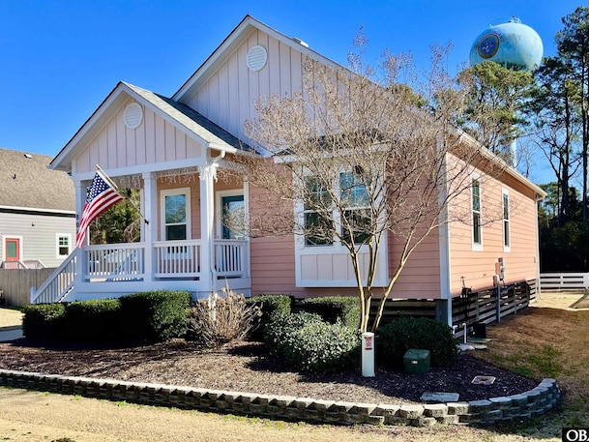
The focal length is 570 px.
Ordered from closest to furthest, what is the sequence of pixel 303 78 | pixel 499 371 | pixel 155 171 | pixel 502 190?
pixel 499 371, pixel 303 78, pixel 155 171, pixel 502 190

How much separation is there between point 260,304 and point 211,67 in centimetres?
603

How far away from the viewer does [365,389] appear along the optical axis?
22.7 ft

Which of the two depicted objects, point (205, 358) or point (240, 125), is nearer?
point (205, 358)

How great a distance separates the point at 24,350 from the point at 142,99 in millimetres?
5523

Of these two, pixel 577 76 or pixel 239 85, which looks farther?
pixel 577 76

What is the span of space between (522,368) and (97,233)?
22.6 meters

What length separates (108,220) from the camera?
2696 centimetres

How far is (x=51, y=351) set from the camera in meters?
10.4

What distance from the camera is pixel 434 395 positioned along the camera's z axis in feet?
21.6

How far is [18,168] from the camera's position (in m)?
28.4

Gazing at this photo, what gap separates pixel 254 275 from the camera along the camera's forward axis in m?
12.5

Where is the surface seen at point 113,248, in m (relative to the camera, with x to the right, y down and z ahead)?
(-3.97, 0.59, 12.58)

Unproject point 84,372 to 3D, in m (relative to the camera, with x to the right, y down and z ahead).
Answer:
(-3.12, 2.26, 8.52)

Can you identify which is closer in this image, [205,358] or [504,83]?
[205,358]

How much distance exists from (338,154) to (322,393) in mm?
3403

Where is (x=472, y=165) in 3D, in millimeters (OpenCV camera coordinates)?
(3278, -1016, 10480)

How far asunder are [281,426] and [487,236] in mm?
9398

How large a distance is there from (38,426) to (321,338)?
144 inches

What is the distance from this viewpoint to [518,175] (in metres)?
16.4

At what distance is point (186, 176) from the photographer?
13.7 metres

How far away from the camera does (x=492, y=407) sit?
6129mm

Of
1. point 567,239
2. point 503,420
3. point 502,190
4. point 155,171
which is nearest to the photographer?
point 503,420
